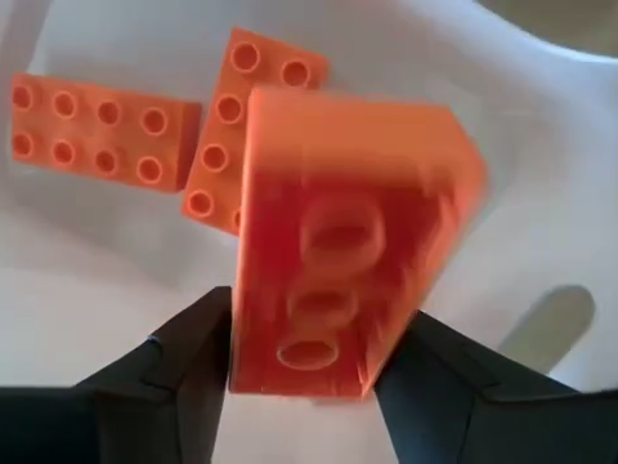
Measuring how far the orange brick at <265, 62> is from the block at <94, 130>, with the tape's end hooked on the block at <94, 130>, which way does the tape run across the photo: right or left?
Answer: right
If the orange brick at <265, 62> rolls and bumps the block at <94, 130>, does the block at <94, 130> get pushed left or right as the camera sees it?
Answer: left
